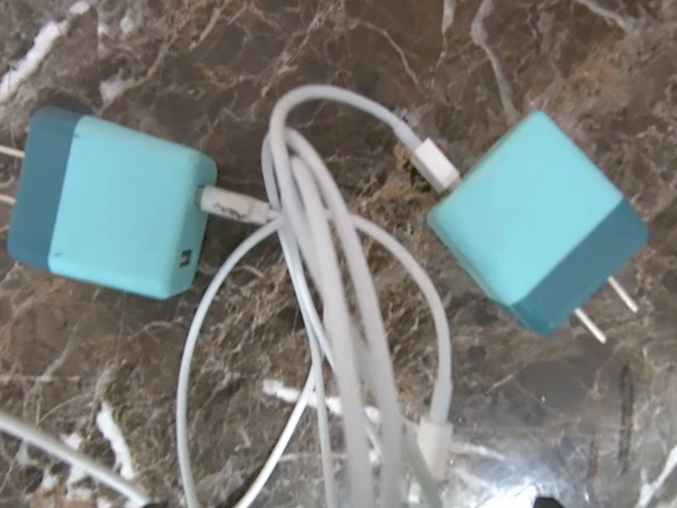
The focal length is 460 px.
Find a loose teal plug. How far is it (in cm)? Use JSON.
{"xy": [115, 207], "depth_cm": 12.4}
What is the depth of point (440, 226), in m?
0.131
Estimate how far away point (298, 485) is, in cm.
15.4
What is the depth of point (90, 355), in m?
0.152
